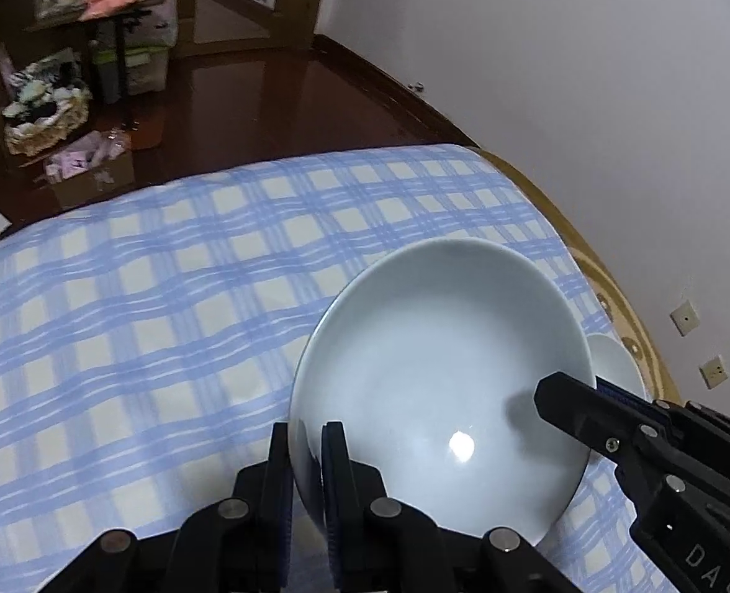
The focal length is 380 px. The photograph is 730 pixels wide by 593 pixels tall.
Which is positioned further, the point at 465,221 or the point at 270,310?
the point at 465,221

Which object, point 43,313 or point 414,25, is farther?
point 414,25

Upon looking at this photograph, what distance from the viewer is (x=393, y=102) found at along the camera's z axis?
1.588 metres

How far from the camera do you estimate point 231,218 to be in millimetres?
326

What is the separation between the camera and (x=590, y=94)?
92.0cm

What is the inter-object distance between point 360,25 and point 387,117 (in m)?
0.569

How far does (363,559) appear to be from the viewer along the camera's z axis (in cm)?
6.4

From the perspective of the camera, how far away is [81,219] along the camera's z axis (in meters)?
0.279

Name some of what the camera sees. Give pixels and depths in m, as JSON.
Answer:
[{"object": "checked cloth", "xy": [97, 366], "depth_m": 0.219}, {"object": "large pale bowl", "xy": [438, 391], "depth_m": 0.153}]

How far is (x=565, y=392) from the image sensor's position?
4.87 inches

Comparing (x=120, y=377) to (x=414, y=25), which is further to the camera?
(x=414, y=25)

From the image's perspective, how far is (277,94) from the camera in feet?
4.617

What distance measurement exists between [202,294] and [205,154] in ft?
3.150

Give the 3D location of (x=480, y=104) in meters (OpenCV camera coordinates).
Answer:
(0.455, -0.731, 1.280)

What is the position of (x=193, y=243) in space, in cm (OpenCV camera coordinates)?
(-14.3, -4.8, 30.1)

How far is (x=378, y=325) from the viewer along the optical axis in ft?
0.460

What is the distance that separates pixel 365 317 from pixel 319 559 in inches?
6.71

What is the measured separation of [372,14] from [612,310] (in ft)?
5.567
